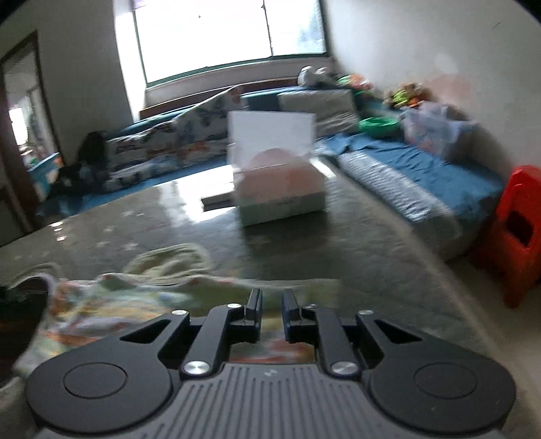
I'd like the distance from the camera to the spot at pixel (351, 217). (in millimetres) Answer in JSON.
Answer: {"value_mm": 305}
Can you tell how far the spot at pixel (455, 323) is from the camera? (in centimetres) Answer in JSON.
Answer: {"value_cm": 16.0}
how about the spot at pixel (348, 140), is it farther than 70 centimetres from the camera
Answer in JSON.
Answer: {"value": true}
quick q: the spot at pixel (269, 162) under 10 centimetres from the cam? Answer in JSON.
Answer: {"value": false}
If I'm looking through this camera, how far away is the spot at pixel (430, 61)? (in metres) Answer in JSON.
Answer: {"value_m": 1.110}
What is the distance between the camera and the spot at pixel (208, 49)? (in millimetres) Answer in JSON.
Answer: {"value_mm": 2051}
